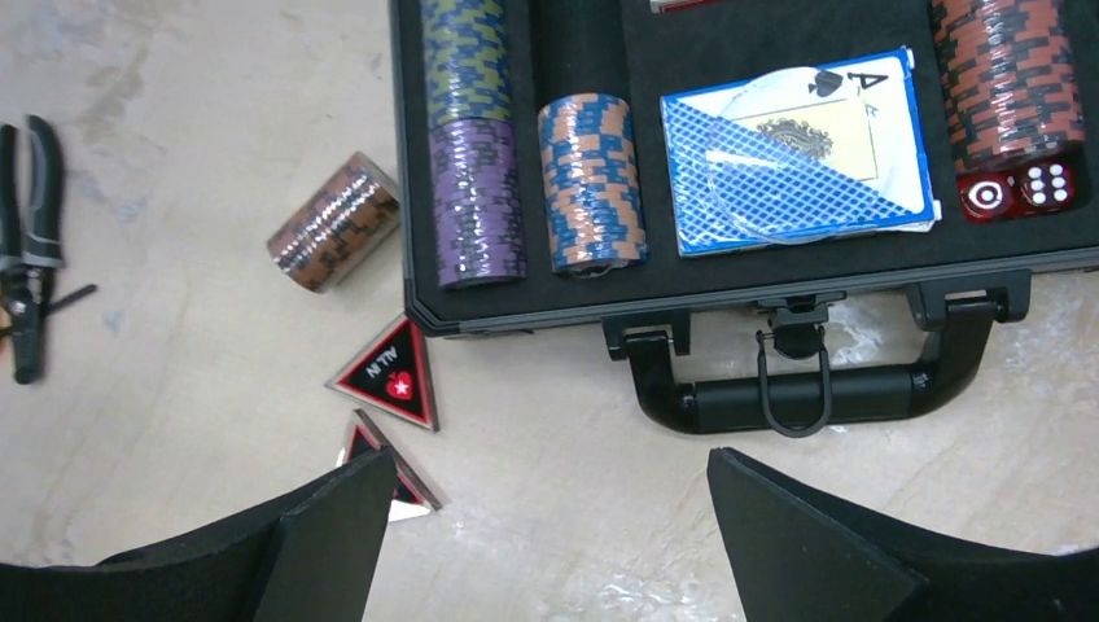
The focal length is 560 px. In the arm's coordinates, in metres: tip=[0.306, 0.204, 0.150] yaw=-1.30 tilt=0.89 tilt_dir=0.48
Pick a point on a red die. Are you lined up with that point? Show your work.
Red die: at (986, 191)
Going straight down, the gripper lands at: (621, 426)
Offset right in the picture ≈ 0.146 m
Offset up in the picture ≈ 0.089 m
Picture right, in the arm's axes = (cos(yaw), sin(yaw)) = (cos(-1.30), sin(-1.30)) = (0.267, -0.964)
Picture up, in the arm's axes = (-sin(yaw), cos(yaw)) = (0.964, 0.267)
Move = offset right × picture right + offset up × picture up = 0.146 × (0.267, -0.964) + 0.089 × (0.964, 0.267) = (0.125, -0.117) m
New position = tip + move = (0.306, 0.204) + (0.125, -0.117) = (0.431, 0.087) m
Distance to move = √(0.125² + (-0.117)²) = 0.171 m
Lined up (within 0.02 m)? 0.171 ≥ 0.02, so no
